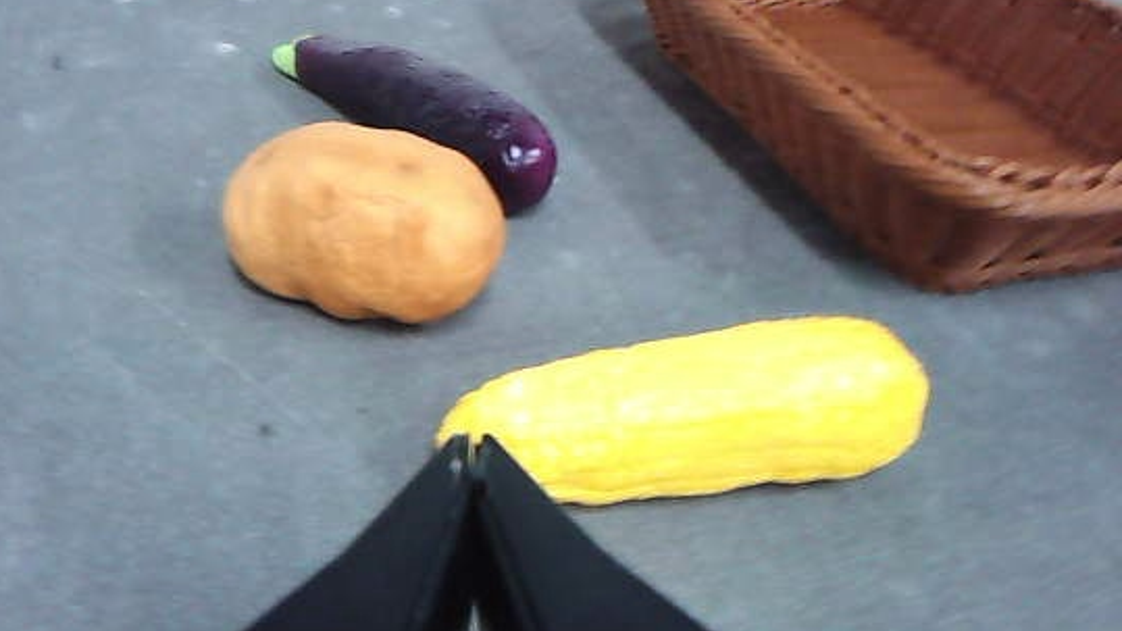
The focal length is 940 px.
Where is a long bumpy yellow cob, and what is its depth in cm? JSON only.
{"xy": [704, 409], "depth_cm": 24.1}
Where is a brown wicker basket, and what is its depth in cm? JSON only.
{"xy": [956, 219], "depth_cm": 31.0}
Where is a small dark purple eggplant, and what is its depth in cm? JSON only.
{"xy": [425, 113], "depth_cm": 37.2}
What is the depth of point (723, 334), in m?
0.26
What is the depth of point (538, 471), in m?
0.24
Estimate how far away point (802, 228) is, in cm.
38.1
